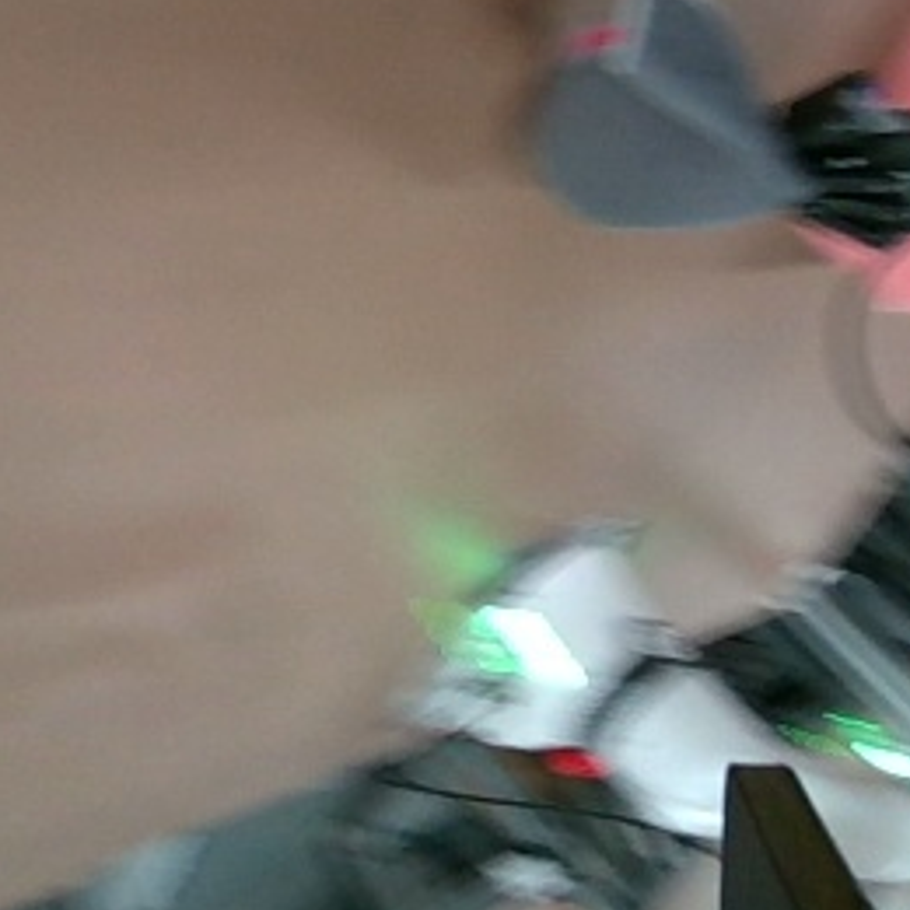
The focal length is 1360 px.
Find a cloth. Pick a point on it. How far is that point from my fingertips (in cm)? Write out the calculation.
Where the fingertips would meet: pixel (328, 787), depth ≈ 16.4 cm
Cloth: pixel (656, 113), depth ≈ 65.5 cm
Ahead = object depth - fingertip depth = 65.5 - 16.4 = 49.1 cm
Right of the fingertips ≈ 12.7 cm
Down from the fingertips ≈ -14.0 cm
Distance = √(ahead² + right² + down²) = √(49.1² + 12.7² + (-14.0)²) = 52.6 cm
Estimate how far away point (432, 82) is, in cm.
72.4
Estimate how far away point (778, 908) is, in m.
0.12
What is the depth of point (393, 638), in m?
1.12
